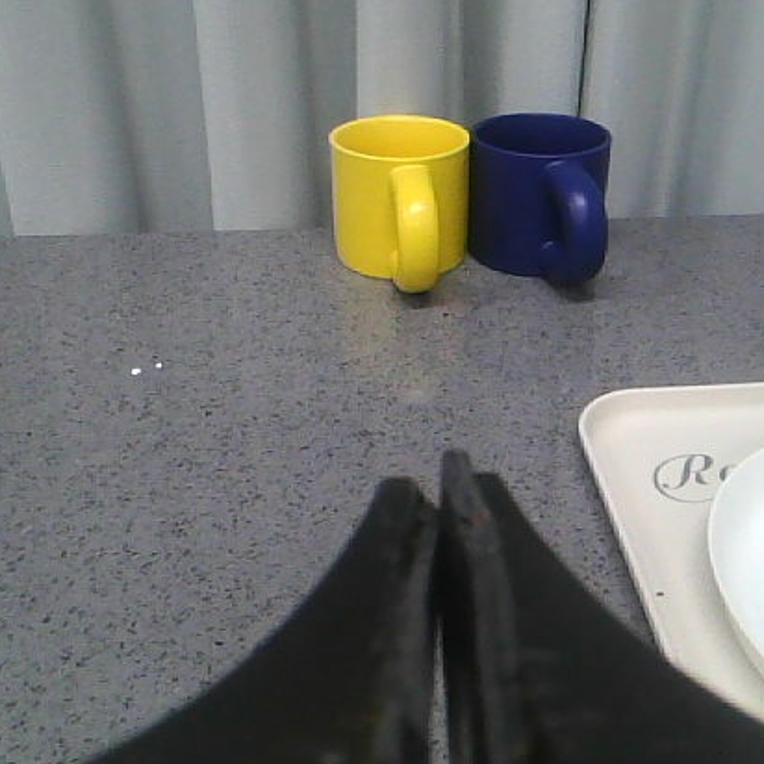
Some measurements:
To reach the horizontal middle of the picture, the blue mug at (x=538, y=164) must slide left.
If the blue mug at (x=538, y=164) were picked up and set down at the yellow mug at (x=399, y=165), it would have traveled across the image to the left.
